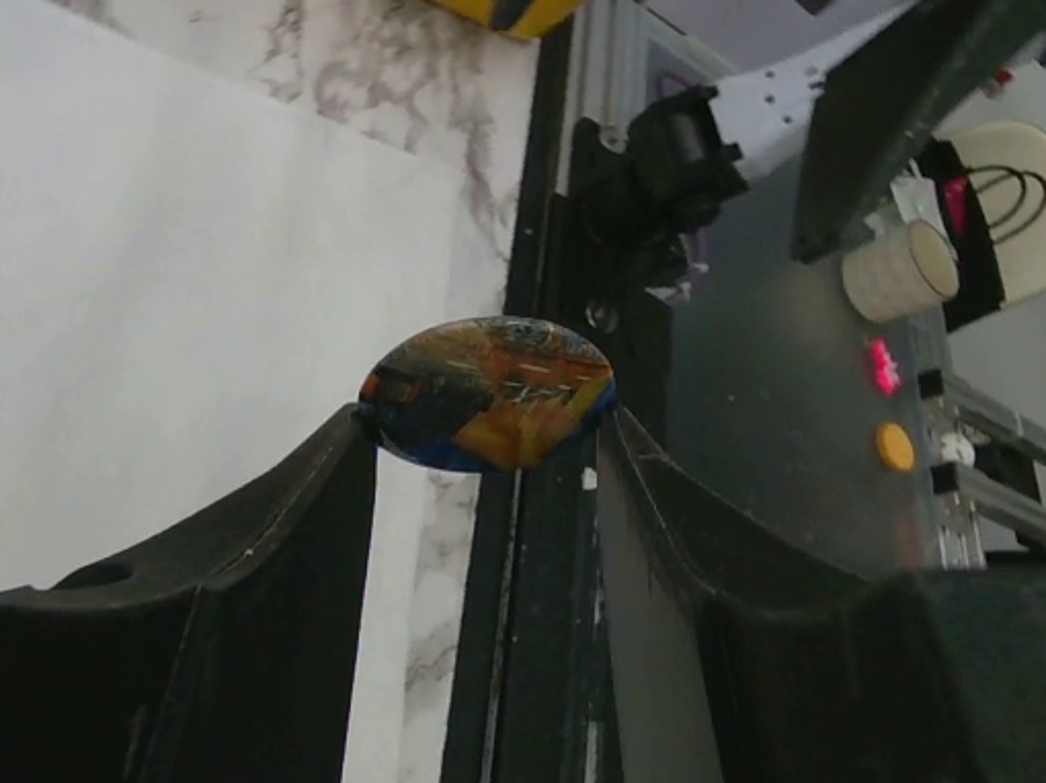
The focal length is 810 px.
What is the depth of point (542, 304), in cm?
60.5
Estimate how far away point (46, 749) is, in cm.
5.1
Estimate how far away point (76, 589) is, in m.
0.068
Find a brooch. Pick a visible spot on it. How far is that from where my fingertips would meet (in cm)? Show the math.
Where the fingertips would meet: at (485, 422), depth ≈ 14.9 cm
Brooch: at (489, 394), depth ≈ 13.2 cm
Ahead = object depth - fingertip depth = 13.2 - 14.9 = -1.7 cm
Right of the fingertips ≈ 0.1 cm
Down from the fingertips ≈ -0.7 cm
Straight-line distance = sqrt(ahead^2 + right^2 + down^2) = sqrt((-1.7)^2 + 0.1^2 + (-0.7)^2) = 1.8 cm
